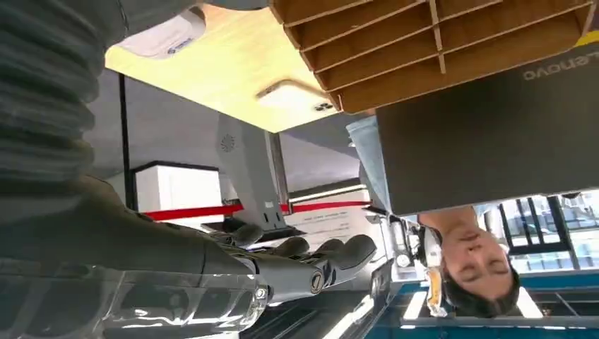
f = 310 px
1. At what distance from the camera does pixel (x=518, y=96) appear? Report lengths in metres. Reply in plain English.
In camera coordinates, pixel (x=518, y=96) has a depth of 0.301 m.
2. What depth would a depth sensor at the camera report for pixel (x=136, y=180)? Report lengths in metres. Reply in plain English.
From the look of it, pixel (x=136, y=180) is 3.115 m from the camera.
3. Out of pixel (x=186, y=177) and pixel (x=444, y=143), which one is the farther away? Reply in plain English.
Of pixel (x=186, y=177) and pixel (x=444, y=143), the one sitting further away is pixel (x=186, y=177).
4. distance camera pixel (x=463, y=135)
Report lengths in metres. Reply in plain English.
Seen from the camera, pixel (x=463, y=135) lies at a depth of 0.311 m.
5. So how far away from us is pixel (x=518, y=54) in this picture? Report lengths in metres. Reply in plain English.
The distance from the camera to pixel (x=518, y=54) is 0.250 m.
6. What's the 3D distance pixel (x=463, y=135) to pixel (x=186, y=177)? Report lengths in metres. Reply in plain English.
Pixel (x=463, y=135) and pixel (x=186, y=177) sit about 3.214 m from each other.
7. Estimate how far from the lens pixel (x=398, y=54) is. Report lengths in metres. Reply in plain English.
The camera is separated from pixel (x=398, y=54) by 0.259 m.
